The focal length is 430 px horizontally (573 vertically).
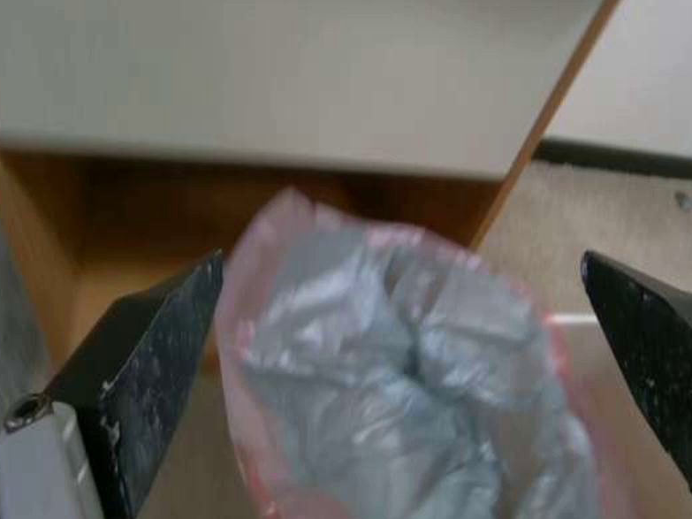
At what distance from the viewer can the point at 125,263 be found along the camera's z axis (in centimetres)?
47.5

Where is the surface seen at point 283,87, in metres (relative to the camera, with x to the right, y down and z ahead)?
(-0.039, -0.080, 0.270)

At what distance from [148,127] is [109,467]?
222 millimetres

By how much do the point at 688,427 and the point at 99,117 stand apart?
0.286m

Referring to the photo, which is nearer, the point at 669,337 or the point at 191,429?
the point at 669,337

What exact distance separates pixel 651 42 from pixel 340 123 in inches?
32.62

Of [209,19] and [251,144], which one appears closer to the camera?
[209,19]

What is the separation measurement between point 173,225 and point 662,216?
1055 millimetres

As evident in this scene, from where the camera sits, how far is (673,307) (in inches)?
3.37

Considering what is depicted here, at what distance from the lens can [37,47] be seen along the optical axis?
223mm

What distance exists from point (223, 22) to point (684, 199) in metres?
1.228

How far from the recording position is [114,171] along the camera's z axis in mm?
529

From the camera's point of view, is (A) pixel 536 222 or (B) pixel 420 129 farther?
(A) pixel 536 222

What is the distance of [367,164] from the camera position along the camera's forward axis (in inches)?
12.95

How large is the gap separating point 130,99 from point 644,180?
1.169m

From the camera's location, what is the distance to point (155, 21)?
0.745ft

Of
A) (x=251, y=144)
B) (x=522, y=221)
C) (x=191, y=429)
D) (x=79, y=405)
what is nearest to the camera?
(x=79, y=405)

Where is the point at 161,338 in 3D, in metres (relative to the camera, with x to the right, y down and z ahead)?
(-0.039, 0.012, 0.092)

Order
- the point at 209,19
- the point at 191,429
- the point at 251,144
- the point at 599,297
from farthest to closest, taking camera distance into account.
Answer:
the point at 191,429
the point at 251,144
the point at 209,19
the point at 599,297

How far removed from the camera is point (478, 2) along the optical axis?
0.258 m

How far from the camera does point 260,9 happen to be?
23.4 cm

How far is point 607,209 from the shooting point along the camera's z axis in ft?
3.037

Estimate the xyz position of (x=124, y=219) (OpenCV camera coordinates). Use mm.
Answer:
(-252, -34, 501)
